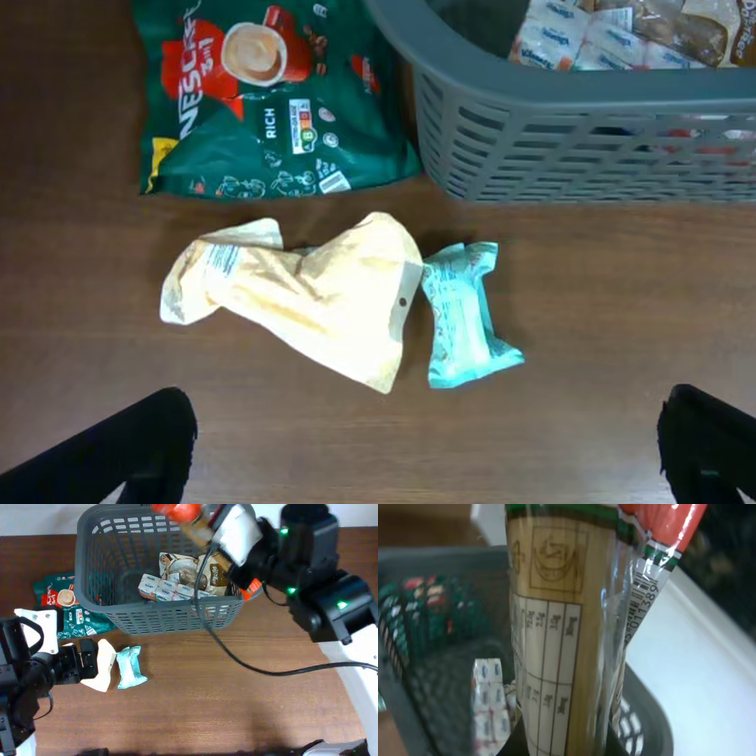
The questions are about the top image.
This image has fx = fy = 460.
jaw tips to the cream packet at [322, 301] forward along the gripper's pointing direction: 0.25 m
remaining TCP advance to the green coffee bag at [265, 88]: 0.31 m
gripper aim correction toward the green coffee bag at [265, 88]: left 0.14 m, up 0.03 m
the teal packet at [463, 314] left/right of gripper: right
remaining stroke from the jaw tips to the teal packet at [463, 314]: 0.24 m
